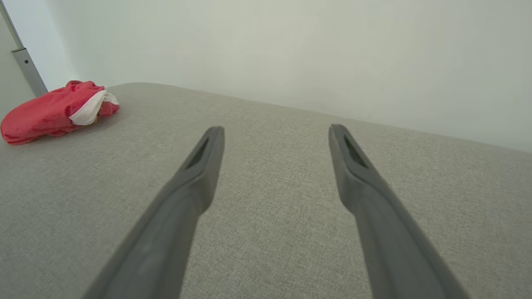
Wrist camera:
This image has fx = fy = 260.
**Camera-to-garment at 52,112 range? Tell me briefly.**
34.8 centimetres from the camera.

**Estimate the physical length of the garment at 52,112 from the picture. Tell me briefly.**
I'd put the garment at 52,112 at 16.7 centimetres.

